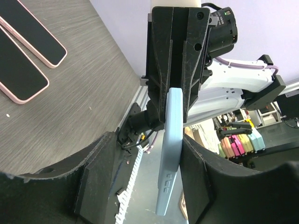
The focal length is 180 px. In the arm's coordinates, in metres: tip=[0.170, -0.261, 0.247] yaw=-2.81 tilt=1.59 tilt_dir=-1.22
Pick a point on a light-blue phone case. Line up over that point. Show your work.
Light-blue phone case: at (172, 126)
Going straight down, the gripper lands at: (145, 135)
Gap right in the image ~ -0.010 m, after correcting for the viewing angle (in raw pixels, the point is right of the landing spot)
Gap up in the image ~ -0.009 m, after correcting for the viewing angle (in raw pixels, the point is above the landing spot)
Image right, in the arm's axes = (cos(yaw), sin(yaw)) = (cos(-2.81), sin(-2.81)) = (-0.946, -0.326)
Image up, in the arm's axes = (-sin(yaw), cos(yaw)) = (0.326, -0.946)
Move = gap right * image right + gap up * image up = -0.010 * (-0.946, -0.326) + (-0.009) * (0.326, -0.946) = (0.007, 0.012) m
New position = tip + move = (0.170, -0.261) + (0.007, 0.012) = (0.177, -0.249) m
Length of the move = sqrt(0.007**2 + 0.012**2) = 0.014 m
Already lined up (within 0.02 m)? 0.014 < 0.02, so yes
